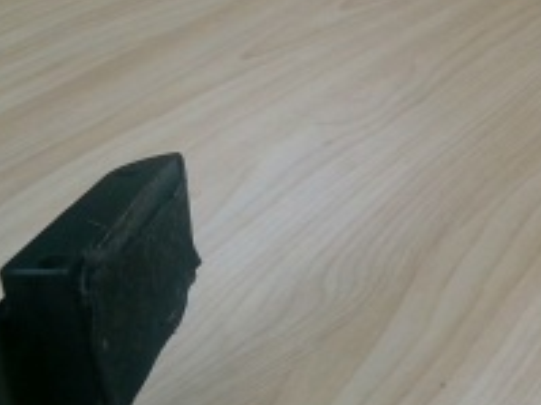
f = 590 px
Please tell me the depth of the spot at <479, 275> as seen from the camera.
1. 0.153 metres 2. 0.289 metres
2
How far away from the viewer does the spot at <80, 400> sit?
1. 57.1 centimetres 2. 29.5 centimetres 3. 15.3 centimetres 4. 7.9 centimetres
4
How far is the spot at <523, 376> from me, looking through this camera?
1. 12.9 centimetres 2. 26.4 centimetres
2
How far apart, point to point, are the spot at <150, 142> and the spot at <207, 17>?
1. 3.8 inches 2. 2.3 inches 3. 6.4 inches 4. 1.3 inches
1
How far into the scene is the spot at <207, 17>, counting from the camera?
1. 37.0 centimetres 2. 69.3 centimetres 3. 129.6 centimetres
1
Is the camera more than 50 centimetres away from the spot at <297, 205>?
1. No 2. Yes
1
